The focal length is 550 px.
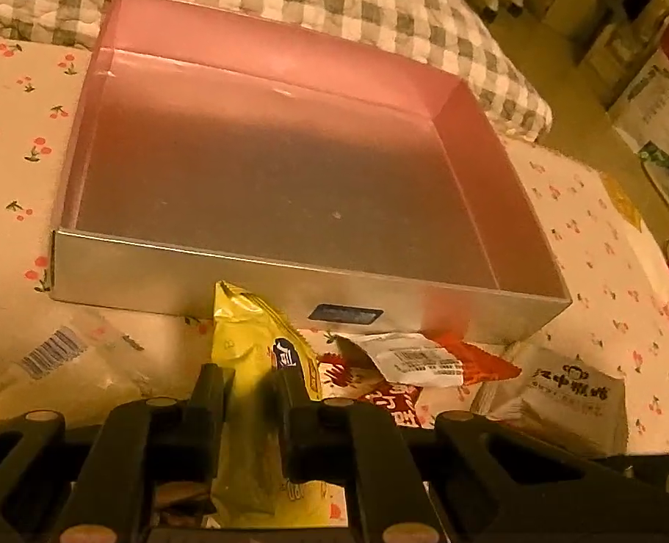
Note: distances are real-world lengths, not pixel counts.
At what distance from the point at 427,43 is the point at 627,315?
261mm

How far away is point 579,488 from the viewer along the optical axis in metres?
0.07

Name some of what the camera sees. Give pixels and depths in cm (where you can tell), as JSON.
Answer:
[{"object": "yellow pack", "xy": [253, 377], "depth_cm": 14.5}, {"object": "pink box", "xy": [253, 282]}]

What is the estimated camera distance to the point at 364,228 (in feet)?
1.01

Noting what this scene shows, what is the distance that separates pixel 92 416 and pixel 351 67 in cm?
28.7

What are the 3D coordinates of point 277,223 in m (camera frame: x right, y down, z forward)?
(-0.029, -0.025, 0.281)

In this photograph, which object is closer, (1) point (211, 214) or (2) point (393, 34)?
(1) point (211, 214)

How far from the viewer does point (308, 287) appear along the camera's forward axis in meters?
0.22

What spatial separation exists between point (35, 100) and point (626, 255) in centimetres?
47.2

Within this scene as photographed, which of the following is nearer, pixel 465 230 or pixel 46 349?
pixel 46 349

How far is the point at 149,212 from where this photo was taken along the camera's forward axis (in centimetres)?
25.1

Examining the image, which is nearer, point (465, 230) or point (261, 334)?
point (261, 334)

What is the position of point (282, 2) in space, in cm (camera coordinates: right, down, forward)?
(-3.1, -18.6, 34.6)

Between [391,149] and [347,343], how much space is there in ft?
0.55

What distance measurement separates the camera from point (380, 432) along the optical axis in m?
0.09

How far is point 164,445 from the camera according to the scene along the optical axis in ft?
0.30

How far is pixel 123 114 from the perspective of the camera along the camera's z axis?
28.3 centimetres

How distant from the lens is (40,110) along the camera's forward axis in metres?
0.26
